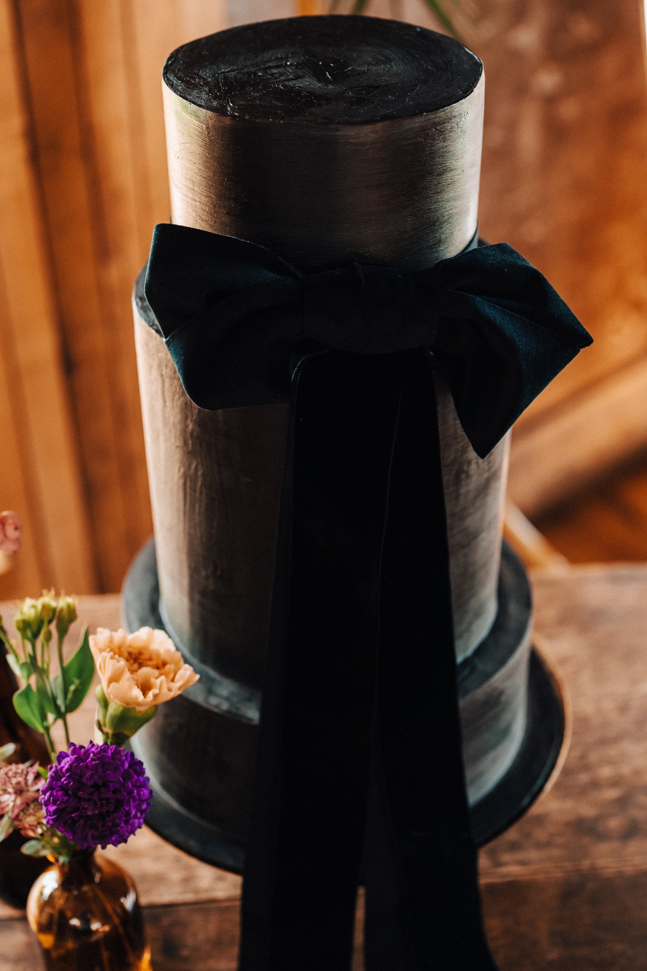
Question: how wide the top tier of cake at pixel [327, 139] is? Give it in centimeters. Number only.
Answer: 14.8

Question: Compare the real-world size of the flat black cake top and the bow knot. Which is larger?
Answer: flat black cake top

